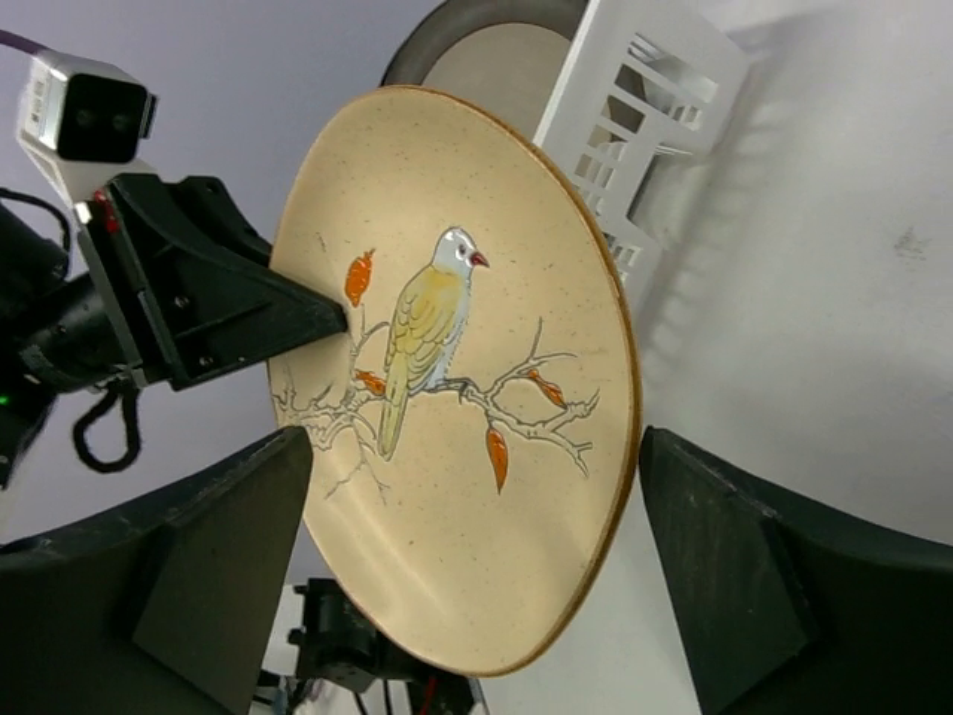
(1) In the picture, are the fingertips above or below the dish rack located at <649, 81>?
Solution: below
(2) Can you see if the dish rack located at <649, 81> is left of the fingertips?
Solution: nope
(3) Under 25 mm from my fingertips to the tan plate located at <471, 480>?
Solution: nope
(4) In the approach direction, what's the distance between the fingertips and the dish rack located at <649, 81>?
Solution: 31.1 cm
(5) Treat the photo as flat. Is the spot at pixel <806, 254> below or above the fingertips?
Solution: above
